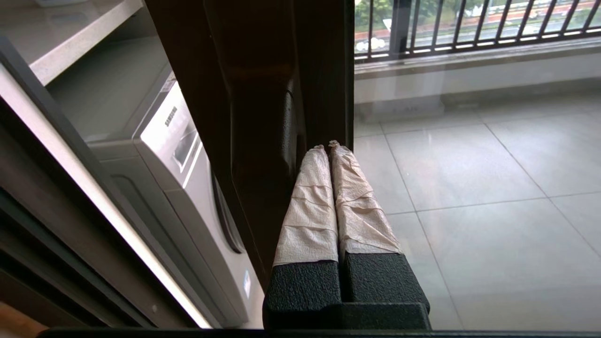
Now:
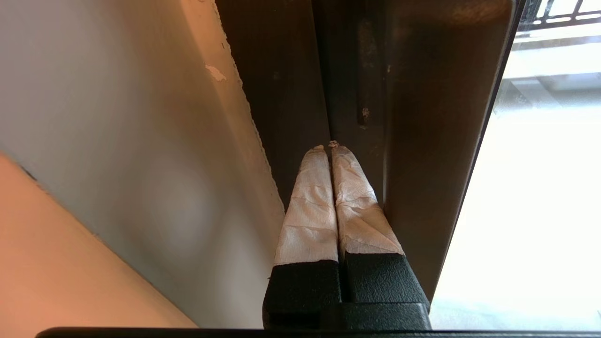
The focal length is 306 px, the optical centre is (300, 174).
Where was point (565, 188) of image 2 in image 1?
[443, 198]
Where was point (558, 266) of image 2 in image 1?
[432, 267]
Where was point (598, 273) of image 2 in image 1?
[461, 269]
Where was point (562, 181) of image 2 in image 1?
[441, 192]
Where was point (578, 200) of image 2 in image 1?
[452, 208]
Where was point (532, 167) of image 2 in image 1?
[419, 181]
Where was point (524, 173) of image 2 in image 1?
[412, 187]
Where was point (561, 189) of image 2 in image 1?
[440, 199]
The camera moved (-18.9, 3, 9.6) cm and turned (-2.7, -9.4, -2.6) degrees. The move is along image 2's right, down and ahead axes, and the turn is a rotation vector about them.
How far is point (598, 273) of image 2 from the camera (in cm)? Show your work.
Match in image 1: (461, 269)
Lens distortion: small
With the camera's turn undone = (461, 269) rotated by (2.7, 9.4, 2.6) degrees = (524, 272)
Shift in x = 524 − 598 = -74 px
Pixels from centre = 524 − 300 = 224 px
Depth = (focal length × move right − pixels from centre × move ahead) ÷ shift = (306 × (-18.9) − 224 × 9.6) ÷ (-74) = (-5783.4 − 2150.4) ÷ (-74) = -7933.8 ÷ (-74) = 107.2 cm
